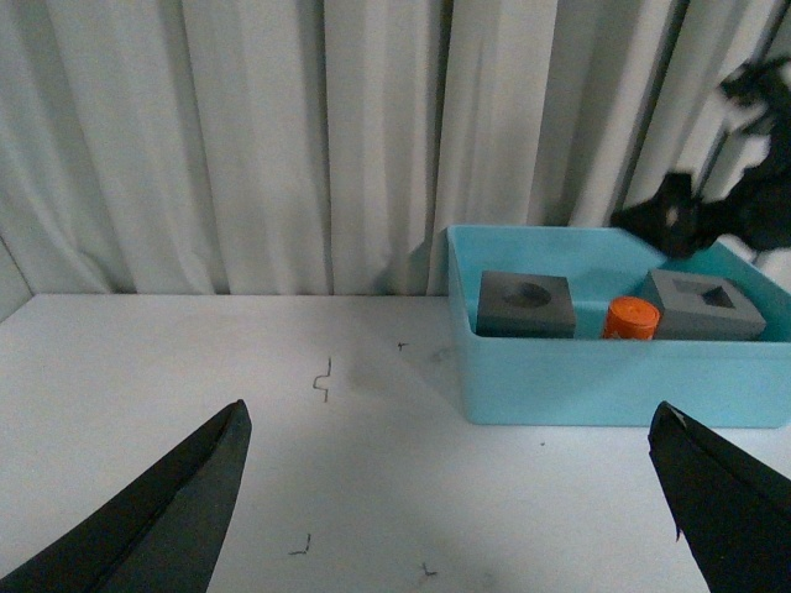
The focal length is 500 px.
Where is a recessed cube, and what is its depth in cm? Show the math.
Location: (520, 305)
Edges: (478, 302), (573, 311)
Span in the image = √((573 − 478)² + (311 − 302)²) = 95 px
Physical span ≈ 8.8 cm
Depth = focal length × physical span ÷ span in the image = 500 × 8.8 ÷ 95 = 46.3 cm
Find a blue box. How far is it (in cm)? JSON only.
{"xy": [583, 379], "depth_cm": 41.3}
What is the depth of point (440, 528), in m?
0.36
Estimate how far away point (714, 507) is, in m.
0.08
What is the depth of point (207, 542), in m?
0.08
